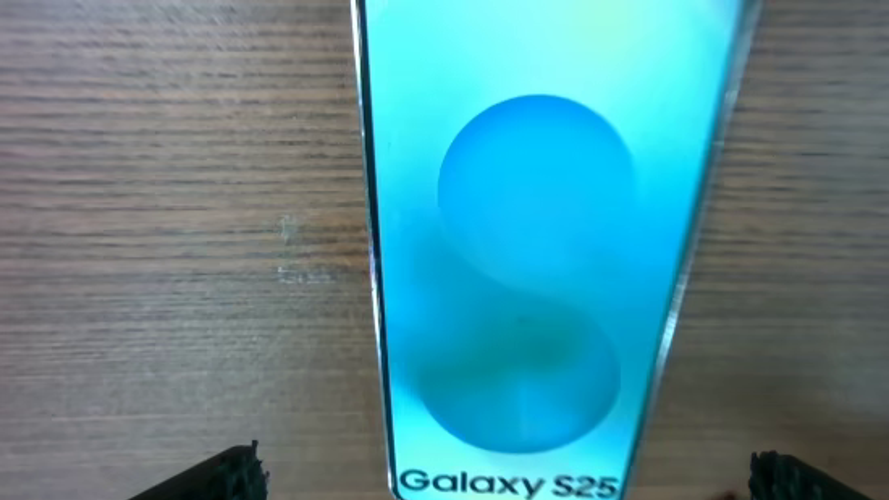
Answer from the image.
horizontal and vertical end effector correction for the phone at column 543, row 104 = Right by 0.2 in; up by 2.4 in.
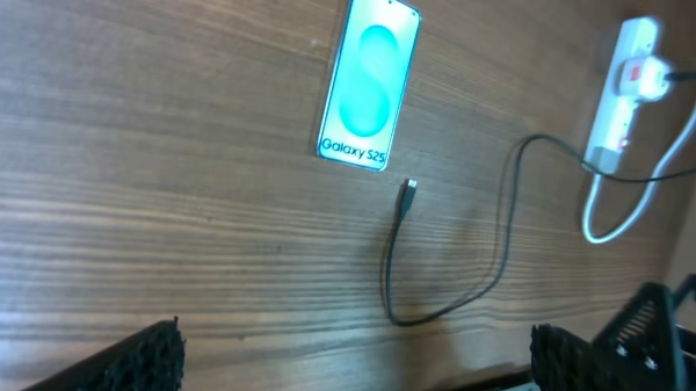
horizontal and vertical end effector correction for the phone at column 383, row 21 = Right by 0.6 in; up by 3.0 in.
